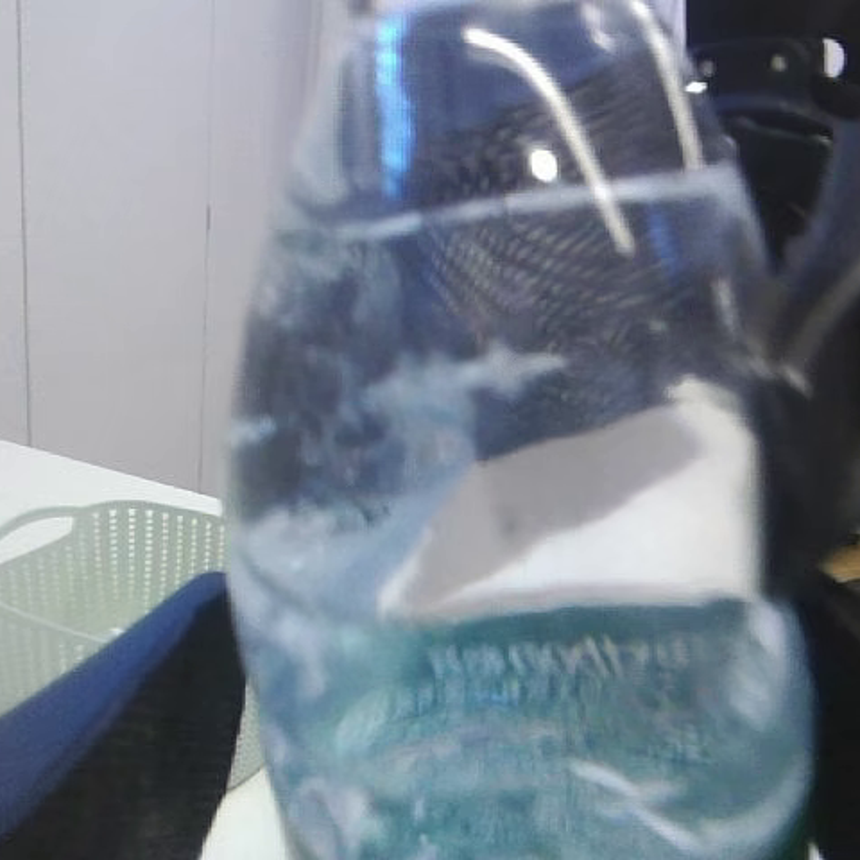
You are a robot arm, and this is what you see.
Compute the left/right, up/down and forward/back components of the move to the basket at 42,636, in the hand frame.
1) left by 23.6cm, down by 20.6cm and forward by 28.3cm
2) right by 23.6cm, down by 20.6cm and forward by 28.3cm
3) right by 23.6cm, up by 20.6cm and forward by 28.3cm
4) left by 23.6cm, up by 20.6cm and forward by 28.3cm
1
